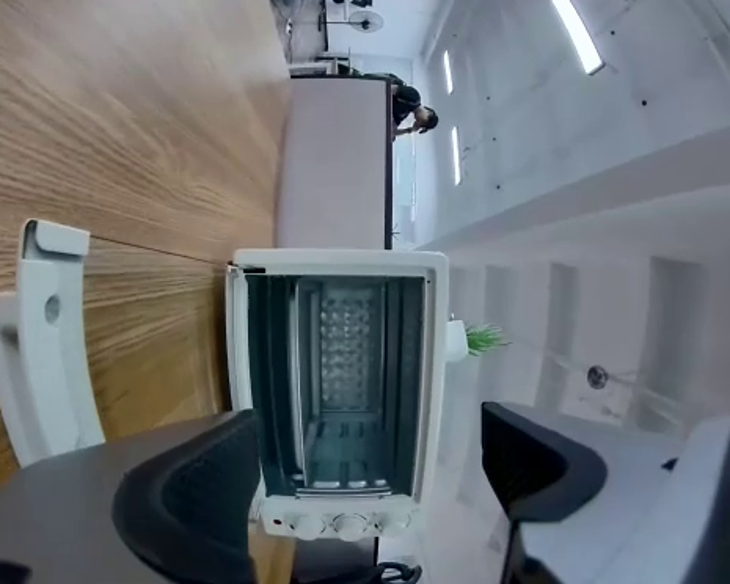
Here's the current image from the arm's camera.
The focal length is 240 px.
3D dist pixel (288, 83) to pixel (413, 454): 0.7 metres
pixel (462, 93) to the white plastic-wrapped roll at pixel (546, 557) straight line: no white plastic-wrapped roll in view
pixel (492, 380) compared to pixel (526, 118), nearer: pixel (526, 118)
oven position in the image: (336, 379)
